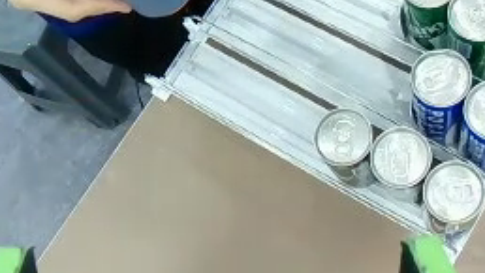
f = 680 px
- Is the blue can at 440,80's width under 6.2 centimeters? Answer in JSON.
- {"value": true}
